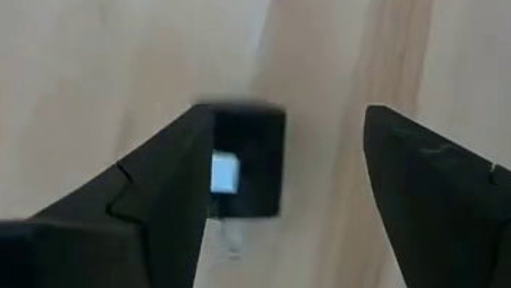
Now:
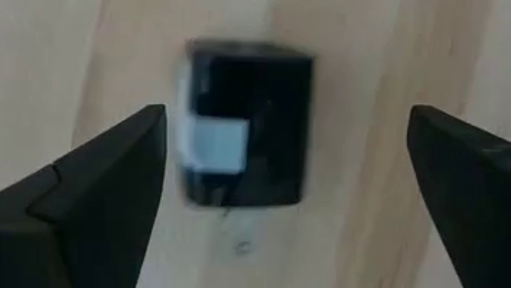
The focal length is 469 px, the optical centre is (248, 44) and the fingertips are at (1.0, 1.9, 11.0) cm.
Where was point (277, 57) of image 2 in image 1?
[259, 112]
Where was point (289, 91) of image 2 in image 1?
[266, 134]
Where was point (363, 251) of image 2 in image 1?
[331, 261]
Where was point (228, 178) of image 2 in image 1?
[222, 196]
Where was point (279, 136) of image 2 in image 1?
[259, 162]
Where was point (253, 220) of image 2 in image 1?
[242, 232]
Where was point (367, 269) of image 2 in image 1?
[336, 278]
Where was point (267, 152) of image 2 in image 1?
[251, 177]
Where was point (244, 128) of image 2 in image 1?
[235, 159]
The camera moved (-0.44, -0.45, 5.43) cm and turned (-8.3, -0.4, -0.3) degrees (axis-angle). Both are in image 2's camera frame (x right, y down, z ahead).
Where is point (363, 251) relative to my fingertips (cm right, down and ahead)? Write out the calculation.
In image 1: (331, 261)
Lens distortion: small
With the camera's turn undone = (331, 261) rotated by (8.3, 0.4, 0.3) degrees = (329, 184)
Parallax in y = 184 - 251 = -67 px
Pixels from centre = 184 - 44 = 140 px
Depth = (focal length * move down - pixels from centre * move ahead) / parallax = (469 * (-0.45) - 140 * 5.43) / (-67) = (-211.05 - 760.2) / (-67) = -971.25 / (-67) = 14.5 cm
Right of the camera = (x - centre x) * depth / focal length = (363 - 248) * 14.5 / 469 = 3.6 cm
Down from the camera = (y - centre y) * depth / focal length = (251 - 44) * 14.5 / 469 = 6.4 cm
Offset = (right, down, depth) - fingertips = (3.6, 6.4, 14.5) - (1.0, 1.9, 11.0) = (2.6, 4.5, 3.5) cm
Between the fingers? no
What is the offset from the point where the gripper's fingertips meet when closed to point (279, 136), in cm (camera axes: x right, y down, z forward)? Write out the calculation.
In image 1: (259, 162)
Lens distortion: small
With the camera's turn undone = (259, 162) rotated by (8.3, 0.4, 0.3) degrees = (262, 92)
Parallax in y = 92 - 136 = -44 px
Pixels from centre = 92 - 44 = 48 px
Depth = (focal length * move down - pixels from centre * move ahead) / parallax = (469 * (-0.45) - 48 * 5.43) / (-44) = (-211.05 - 260.64) / (-44) = -471.69 / (-44) = 10.7 cm
Right of the camera = (x - centre x) * depth / focal length = (279 - 248) * 10.7 / 469 = 0.7 cm
Down from the camera = (y - centre y) * depth / focal length = (136 - 44) * 10.7 / 469 = 2.1 cm
Offset = (right, down, depth) - fingertips = (0.7, 2.1, 10.7) - (1.0, 1.9, 11.0) = (-0.3, 0.2, -0.3) cm
Between the fingers? yes
